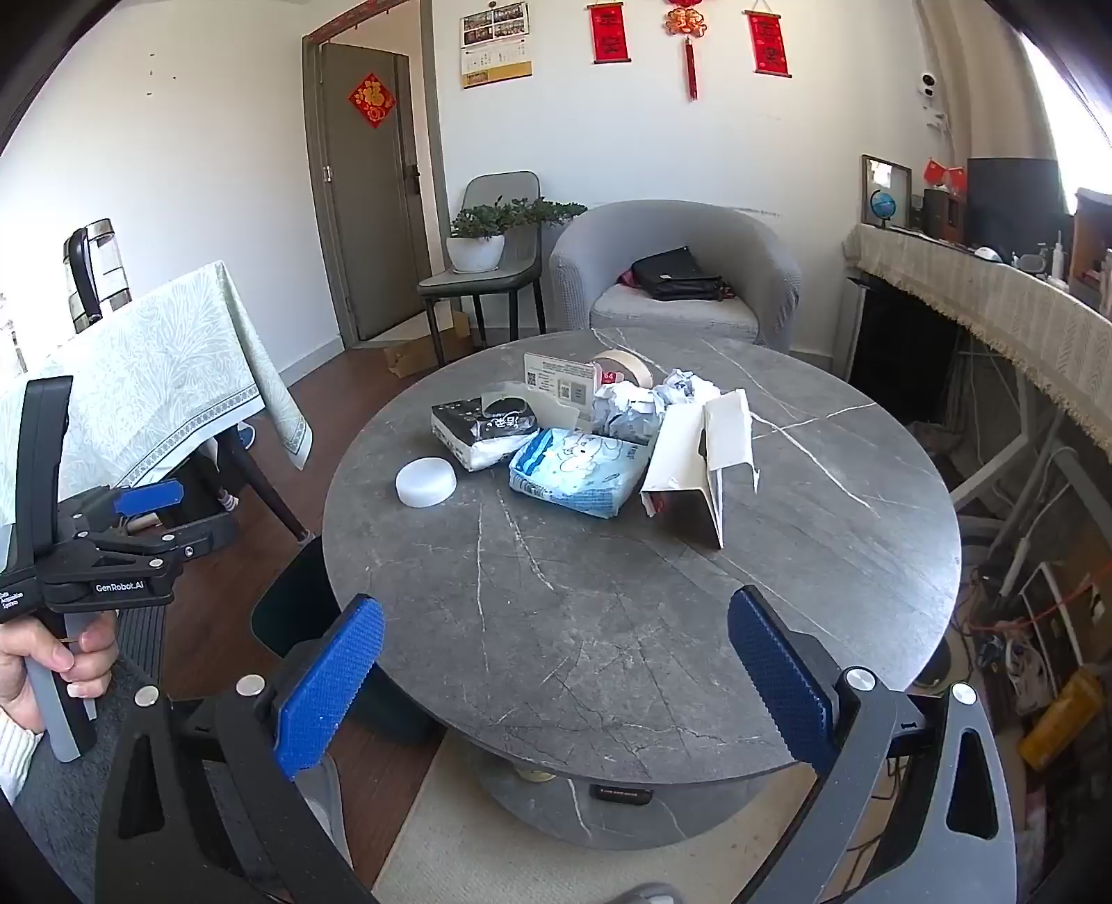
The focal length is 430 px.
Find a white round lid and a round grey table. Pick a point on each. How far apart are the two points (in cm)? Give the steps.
White round lid: pixel (426, 480), depth: about 26.1 cm
Round grey table: pixel (626, 612), depth: about 18.6 cm
Difference across the image: about 12.8 cm
Depth difference = 26.1 - 18.6 = 7.5 cm
Straight-line distance = sqrt(difference across the image^2 + depth difference^2) = sqrt(12.8^2 + 7.5^2) = 14.8 cm
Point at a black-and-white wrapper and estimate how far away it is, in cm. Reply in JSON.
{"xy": [480, 428], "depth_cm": 26.3}
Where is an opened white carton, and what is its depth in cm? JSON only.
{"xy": [702, 463], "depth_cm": 20.5}
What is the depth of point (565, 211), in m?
1.37
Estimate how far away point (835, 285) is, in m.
1.34
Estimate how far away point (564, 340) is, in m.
0.48
